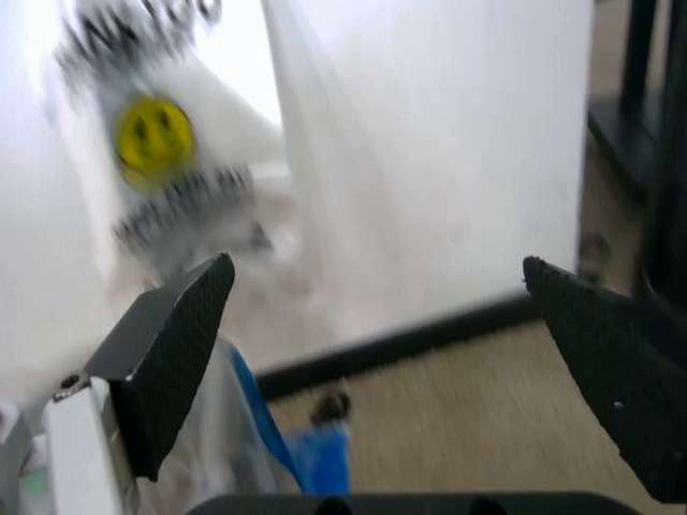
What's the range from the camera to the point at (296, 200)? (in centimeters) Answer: 39.3
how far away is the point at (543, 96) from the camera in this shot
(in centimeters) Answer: 44.0
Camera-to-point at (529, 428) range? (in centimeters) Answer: 44.5
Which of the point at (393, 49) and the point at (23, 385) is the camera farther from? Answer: point at (23, 385)
